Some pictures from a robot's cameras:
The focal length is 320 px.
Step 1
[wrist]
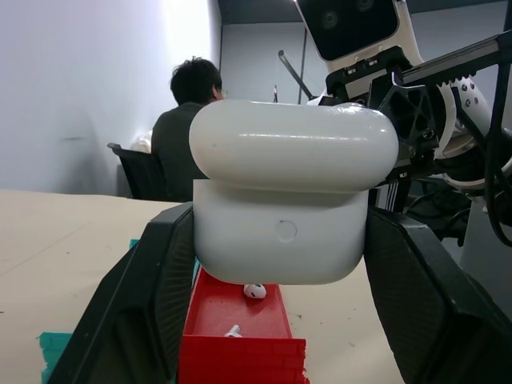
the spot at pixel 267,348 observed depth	0.179 meters
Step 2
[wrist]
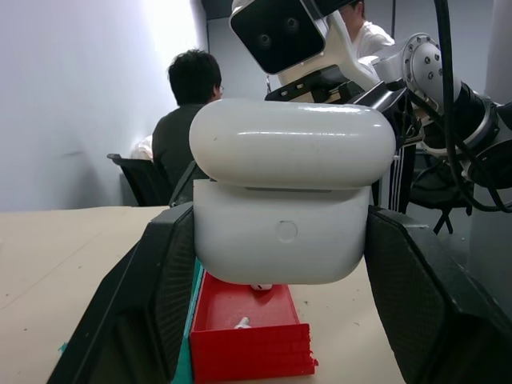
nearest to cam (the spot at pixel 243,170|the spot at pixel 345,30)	the spot at pixel 243,170
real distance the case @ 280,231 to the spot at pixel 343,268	0.020 meters
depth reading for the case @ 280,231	0.088 meters
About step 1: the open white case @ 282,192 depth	0.086 meters
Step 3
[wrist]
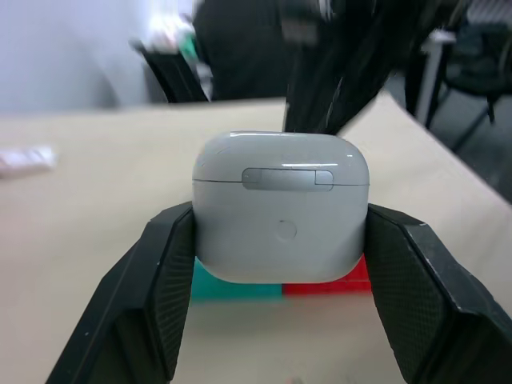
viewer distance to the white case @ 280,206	0.090 meters
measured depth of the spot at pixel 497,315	0.058 meters
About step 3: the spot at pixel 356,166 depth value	0.090 meters
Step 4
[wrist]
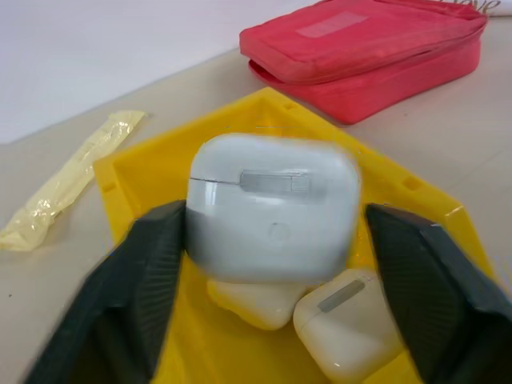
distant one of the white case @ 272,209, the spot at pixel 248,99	the spot at pixel 248,99
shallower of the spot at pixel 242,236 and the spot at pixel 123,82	the spot at pixel 242,236
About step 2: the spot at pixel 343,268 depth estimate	0.088 meters
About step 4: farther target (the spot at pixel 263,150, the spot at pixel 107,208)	the spot at pixel 107,208
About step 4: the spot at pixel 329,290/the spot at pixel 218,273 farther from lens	the spot at pixel 329,290
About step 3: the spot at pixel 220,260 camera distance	0.092 meters
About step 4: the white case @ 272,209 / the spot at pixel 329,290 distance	0.090 meters
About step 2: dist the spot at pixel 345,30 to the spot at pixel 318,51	0.021 meters
